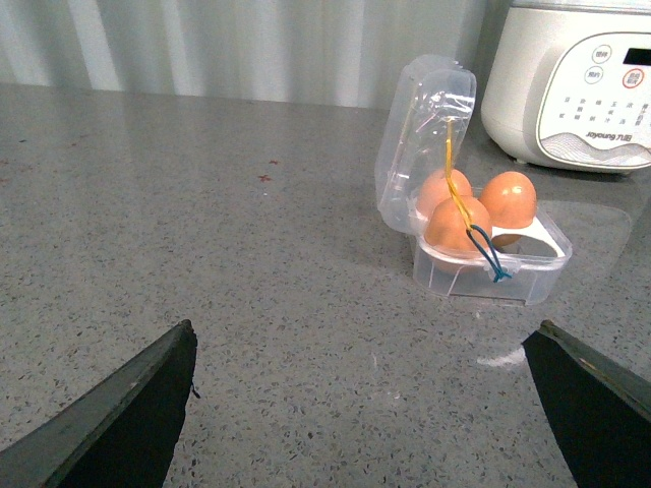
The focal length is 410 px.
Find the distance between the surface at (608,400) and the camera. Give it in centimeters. roughly 7.6 centimetres
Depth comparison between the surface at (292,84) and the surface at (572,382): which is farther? the surface at (292,84)
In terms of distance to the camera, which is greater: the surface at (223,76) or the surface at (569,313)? the surface at (223,76)
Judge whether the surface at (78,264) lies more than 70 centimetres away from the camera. no
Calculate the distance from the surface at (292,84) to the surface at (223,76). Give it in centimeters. roughly 12.3 centimetres
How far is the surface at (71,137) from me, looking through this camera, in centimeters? roughly 50.3 centimetres
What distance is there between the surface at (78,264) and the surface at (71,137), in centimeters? roughly 30.8 centimetres
